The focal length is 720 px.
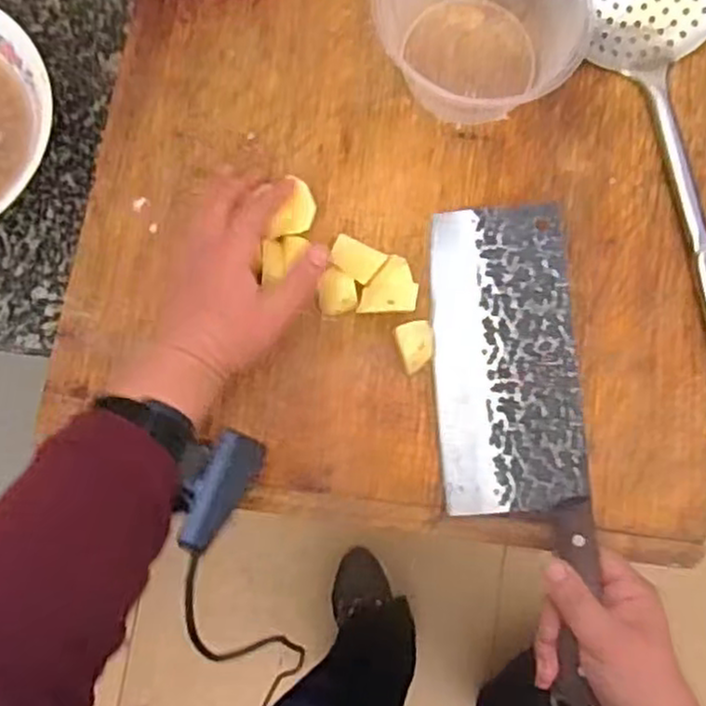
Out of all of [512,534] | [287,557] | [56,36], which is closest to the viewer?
[512,534]

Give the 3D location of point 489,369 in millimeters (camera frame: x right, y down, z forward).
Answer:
(94, 11, 487)

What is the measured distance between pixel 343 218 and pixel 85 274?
184mm

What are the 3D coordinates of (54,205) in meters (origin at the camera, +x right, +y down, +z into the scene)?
(-0.225, -0.114, 0.562)

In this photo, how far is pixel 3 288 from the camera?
560mm

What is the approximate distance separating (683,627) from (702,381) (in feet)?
3.25

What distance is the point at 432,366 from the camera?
1.656 feet

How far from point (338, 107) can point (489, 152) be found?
115mm

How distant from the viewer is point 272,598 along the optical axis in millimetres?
1264

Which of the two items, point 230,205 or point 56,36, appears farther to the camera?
point 56,36

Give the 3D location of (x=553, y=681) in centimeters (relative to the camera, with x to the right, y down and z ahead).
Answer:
(12.4, 19.9, 44.7)

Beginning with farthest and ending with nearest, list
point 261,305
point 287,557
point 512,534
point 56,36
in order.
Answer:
point 287,557 > point 56,36 > point 512,534 > point 261,305

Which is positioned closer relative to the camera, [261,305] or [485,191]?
[261,305]

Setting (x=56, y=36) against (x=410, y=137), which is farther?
(x=56, y=36)

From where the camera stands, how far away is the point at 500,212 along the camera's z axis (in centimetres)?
49.2

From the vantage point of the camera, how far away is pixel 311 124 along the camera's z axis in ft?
1.70

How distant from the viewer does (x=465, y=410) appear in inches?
19.40

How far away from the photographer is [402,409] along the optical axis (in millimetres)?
501

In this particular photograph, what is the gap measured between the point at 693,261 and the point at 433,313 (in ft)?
0.61

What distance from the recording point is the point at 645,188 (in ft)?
1.66

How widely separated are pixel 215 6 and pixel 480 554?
101.9 cm

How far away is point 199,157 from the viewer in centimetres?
51.5

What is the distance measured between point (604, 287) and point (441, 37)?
219 mm
